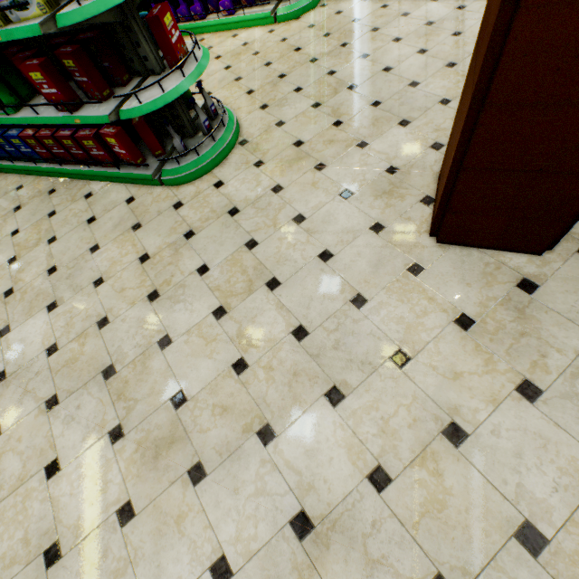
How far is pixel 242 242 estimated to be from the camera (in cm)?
239

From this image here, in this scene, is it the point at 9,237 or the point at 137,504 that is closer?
the point at 137,504

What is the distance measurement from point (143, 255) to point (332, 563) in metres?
2.49

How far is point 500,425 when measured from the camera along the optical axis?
1.44m

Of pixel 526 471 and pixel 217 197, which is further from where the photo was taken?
pixel 217 197

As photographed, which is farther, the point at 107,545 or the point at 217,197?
the point at 217,197

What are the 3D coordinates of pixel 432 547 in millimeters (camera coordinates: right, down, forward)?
(633, 1141, 1278)

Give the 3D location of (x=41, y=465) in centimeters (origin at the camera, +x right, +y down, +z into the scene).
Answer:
(-158, 112, 184)

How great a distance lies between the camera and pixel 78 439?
1874 mm

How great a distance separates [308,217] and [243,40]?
3.82 m

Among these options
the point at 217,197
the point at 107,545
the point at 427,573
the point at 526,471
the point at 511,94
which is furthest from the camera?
the point at 217,197

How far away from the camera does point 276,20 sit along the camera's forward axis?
4.40 m

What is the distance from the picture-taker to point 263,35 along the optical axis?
168 inches

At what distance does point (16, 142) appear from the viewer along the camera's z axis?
3297 mm

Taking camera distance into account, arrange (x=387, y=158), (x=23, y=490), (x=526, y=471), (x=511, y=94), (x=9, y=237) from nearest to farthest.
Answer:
(x=511, y=94) < (x=526, y=471) < (x=23, y=490) < (x=387, y=158) < (x=9, y=237)

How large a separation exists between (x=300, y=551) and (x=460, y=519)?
74 centimetres

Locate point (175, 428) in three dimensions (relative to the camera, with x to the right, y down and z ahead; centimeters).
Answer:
(-70, 85, 177)

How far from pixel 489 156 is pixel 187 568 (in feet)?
8.15

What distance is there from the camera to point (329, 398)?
1.67 m

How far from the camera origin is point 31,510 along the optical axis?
1722mm

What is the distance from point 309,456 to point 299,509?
24cm

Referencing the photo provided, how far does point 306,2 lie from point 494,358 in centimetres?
538

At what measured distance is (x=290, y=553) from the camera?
1.37m
